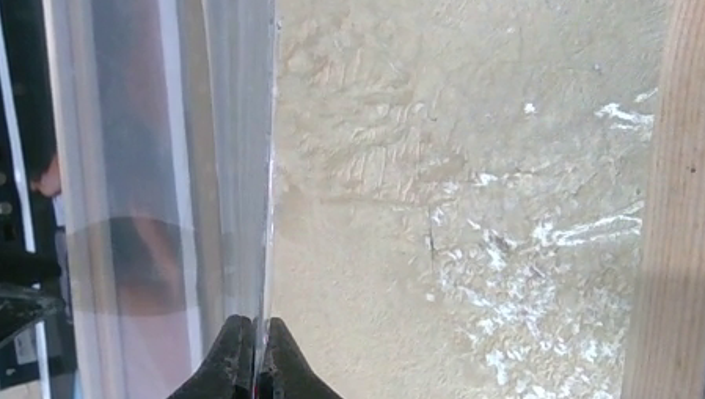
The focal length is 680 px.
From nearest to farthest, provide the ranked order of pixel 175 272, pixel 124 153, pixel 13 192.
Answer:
pixel 175 272 < pixel 124 153 < pixel 13 192

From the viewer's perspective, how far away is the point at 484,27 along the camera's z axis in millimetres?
180

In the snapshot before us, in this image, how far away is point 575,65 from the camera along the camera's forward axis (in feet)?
0.534

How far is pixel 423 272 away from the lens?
20.5cm

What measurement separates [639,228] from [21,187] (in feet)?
1.574

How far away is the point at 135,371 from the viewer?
0.378m

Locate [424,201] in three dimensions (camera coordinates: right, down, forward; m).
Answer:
(0.020, 0.001, 0.201)

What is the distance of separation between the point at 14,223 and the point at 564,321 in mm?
474

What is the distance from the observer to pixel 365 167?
21.8cm

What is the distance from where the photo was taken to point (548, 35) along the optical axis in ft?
0.547

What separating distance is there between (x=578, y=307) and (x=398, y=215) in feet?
0.202

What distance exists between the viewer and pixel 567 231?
168mm

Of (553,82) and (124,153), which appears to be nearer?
(553,82)

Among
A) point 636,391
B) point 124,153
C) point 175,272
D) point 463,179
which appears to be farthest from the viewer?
point 124,153

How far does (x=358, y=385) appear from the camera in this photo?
23.3 cm

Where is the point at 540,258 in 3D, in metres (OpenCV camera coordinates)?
(0.046, 0.015, 0.174)

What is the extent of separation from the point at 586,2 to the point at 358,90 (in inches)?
2.98

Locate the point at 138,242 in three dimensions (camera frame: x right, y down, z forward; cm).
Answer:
(-11.3, 2.3, 34.9)

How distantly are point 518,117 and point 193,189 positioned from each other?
162 mm

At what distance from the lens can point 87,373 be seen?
0.387 meters

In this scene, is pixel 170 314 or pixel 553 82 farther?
pixel 170 314

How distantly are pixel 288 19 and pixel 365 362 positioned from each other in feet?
0.393

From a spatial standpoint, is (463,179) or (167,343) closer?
(463,179)
